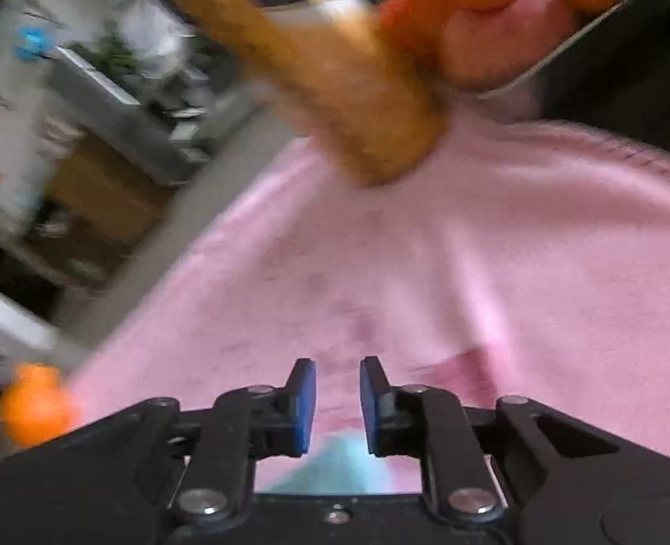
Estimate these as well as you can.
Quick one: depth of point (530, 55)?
19.6 cm
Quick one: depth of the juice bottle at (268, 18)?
21.9 cm
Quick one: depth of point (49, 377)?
50.9 cm
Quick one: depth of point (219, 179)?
196.1 cm
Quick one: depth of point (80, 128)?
200.9 cm
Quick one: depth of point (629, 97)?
18.7 cm
